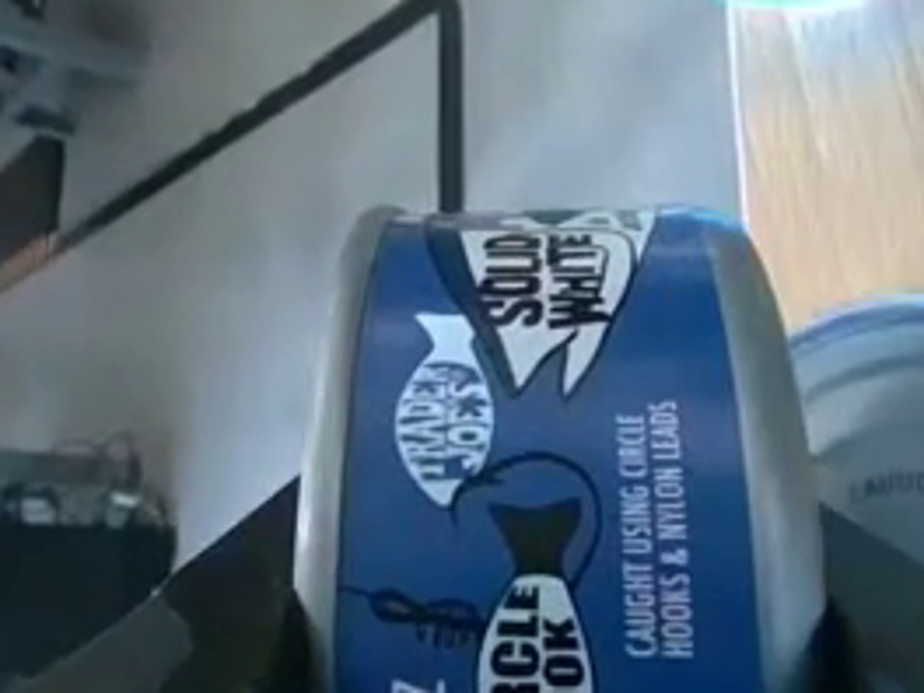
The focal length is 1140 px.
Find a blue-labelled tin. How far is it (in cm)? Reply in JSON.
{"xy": [558, 533], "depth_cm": 7.6}
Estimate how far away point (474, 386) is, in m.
0.082
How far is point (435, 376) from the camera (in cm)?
8.3
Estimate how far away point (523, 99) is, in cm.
184.9
